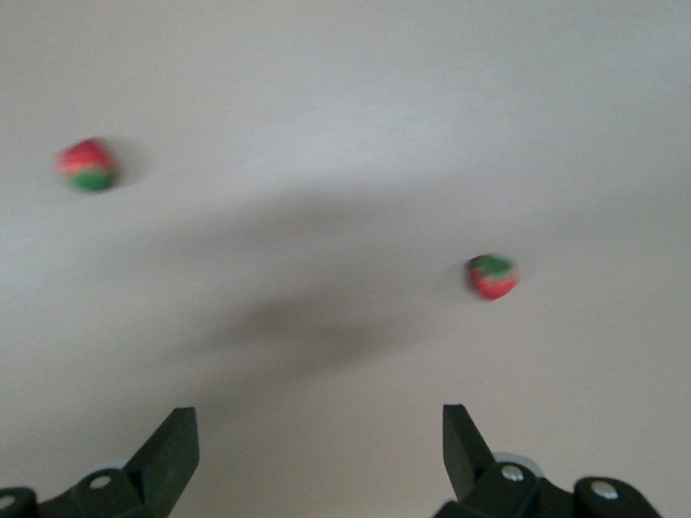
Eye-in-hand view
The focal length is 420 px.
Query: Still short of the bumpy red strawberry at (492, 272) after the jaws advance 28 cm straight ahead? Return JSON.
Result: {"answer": false}
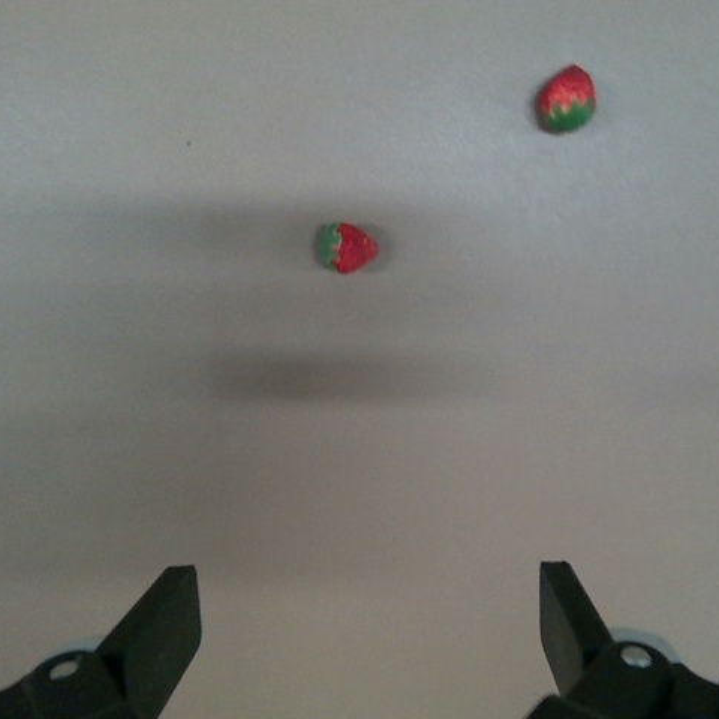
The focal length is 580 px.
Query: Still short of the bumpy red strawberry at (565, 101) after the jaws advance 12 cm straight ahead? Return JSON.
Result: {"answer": true}
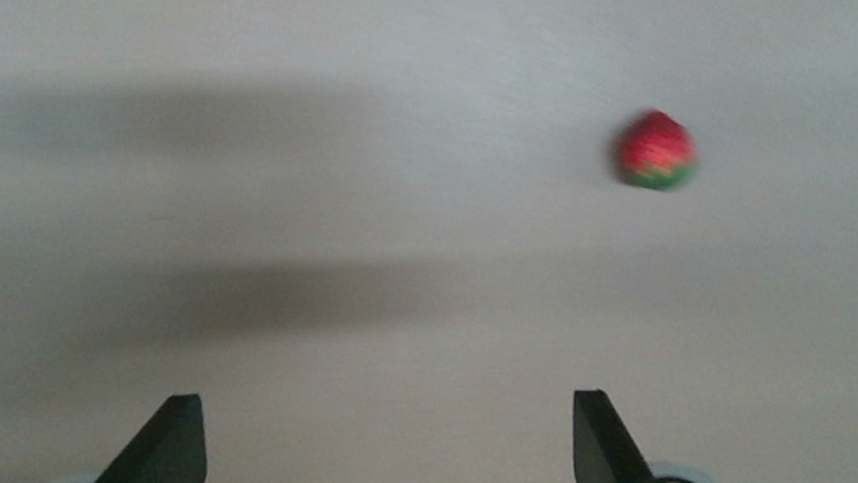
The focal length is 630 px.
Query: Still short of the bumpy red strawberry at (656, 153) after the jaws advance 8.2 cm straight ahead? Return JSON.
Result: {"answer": true}
